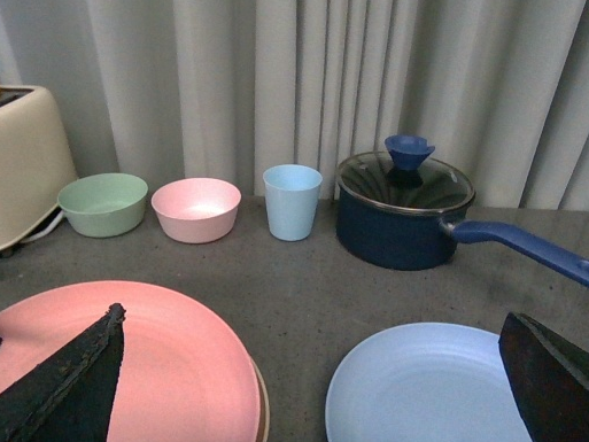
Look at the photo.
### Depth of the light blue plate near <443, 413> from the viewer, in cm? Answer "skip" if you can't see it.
38.0

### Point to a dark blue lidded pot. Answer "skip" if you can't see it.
<409, 211>

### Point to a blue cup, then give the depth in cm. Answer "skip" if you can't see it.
<293, 200>, 55.9 cm

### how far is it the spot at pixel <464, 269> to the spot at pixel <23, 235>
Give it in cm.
54.3

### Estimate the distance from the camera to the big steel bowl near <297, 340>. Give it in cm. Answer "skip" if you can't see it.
skip

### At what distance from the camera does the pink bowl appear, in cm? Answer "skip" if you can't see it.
63.9

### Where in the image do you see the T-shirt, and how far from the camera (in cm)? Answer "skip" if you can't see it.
skip

